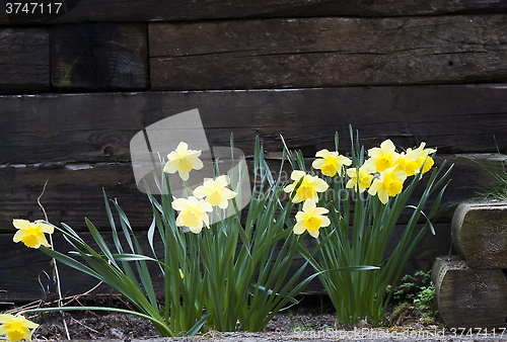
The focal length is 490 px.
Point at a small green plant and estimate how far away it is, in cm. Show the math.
Location: (416, 298)
Endpoints: (399, 324), (424, 272)
Apparent size = sqrt((424 - 399)^2 + (324 - 272)^2) = 58 px
Real size ≈ 13.4 cm
Depth = focal length * real size / apparent size = 490 * 13.4 / 58 = 113.2 cm
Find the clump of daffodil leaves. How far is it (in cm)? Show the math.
Location: (363, 220)
Endpoints: (343, 323), (381, 143)
Apparent size = sqrt((381 - 343)^2 + (323 - 143)^2) = 184 px
Real size ≈ 36.7 cm
Depth = focal length * real size / apparent size = 490 * 36.7 / 184 = 97.7 cm
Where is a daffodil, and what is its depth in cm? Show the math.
Location: (305, 186)
Endpoints: (287, 185), (329, 186)
Apparent size = sqrt((329 - 287)^2 + (186 - 185)^2) = 42 px
Real size ≈ 7.5 cm
Depth = focal length * real size / apparent size = 490 * 7.5 / 42 = 87.5 cm
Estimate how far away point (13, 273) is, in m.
1.22
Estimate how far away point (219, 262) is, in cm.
89.2
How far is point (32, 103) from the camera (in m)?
1.22
